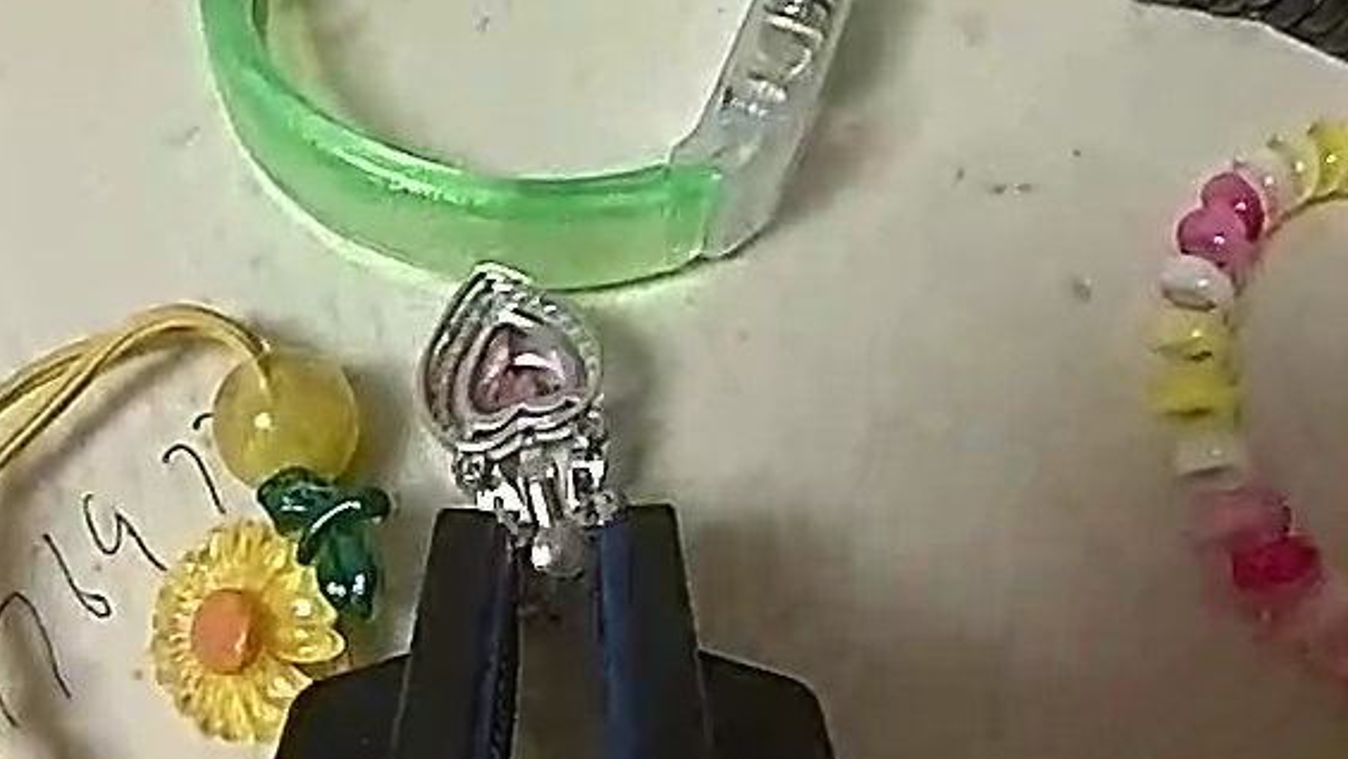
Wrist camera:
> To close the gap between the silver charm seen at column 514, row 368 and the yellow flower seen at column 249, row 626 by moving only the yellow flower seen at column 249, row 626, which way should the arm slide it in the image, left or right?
right
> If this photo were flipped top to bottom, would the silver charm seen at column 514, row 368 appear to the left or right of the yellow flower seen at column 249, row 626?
right
